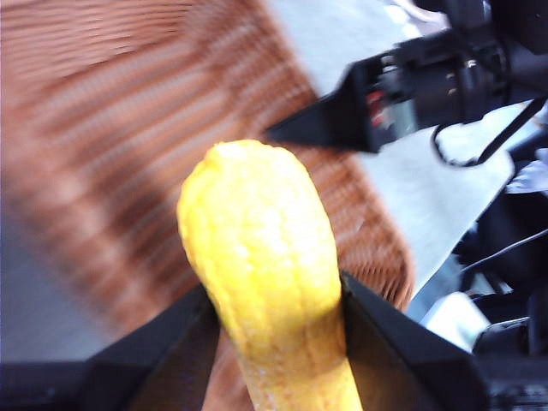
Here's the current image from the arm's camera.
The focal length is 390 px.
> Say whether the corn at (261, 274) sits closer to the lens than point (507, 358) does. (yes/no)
no
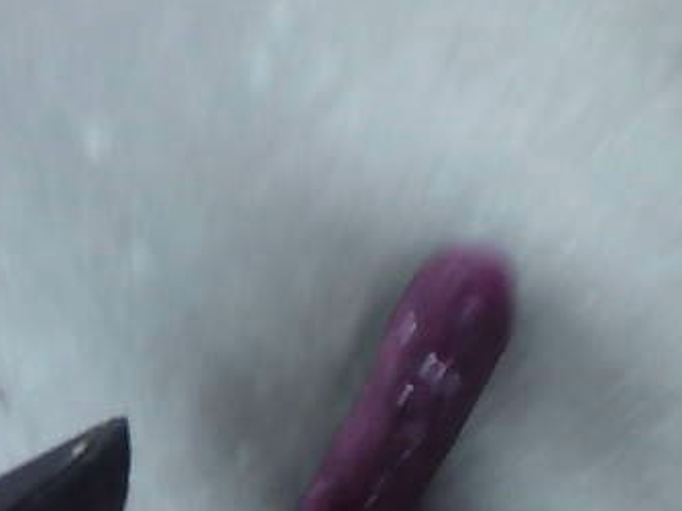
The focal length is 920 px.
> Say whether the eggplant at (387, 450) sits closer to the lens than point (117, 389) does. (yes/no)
yes
